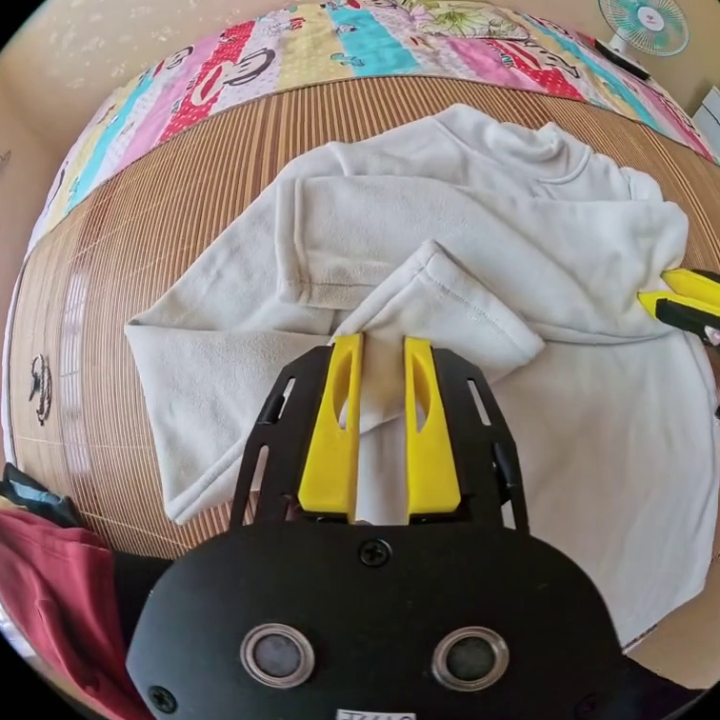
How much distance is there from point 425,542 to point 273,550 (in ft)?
0.106

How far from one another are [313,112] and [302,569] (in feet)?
1.378

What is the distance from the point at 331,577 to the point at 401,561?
0.048 ft

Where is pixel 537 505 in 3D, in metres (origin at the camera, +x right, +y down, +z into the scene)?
(0.137, 0.118, 0.166)

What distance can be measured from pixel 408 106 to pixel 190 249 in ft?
1.030

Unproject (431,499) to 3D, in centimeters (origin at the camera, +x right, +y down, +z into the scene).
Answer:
(1.8, 3.7, 6.4)

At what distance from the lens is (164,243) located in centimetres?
24.6

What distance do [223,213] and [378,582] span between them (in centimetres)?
31.6

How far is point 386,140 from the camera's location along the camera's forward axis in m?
0.209

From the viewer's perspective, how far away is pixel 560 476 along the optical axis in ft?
0.541

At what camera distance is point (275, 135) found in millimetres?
254

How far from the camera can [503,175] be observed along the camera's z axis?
19.3cm

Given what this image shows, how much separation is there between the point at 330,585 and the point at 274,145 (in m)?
0.378

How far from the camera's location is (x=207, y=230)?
0.787ft

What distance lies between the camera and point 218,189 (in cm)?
25.3

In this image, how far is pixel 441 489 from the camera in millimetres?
66

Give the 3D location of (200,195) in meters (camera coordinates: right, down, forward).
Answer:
(-0.194, -0.188, 0.250)

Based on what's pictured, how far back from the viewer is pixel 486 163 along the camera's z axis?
198 mm
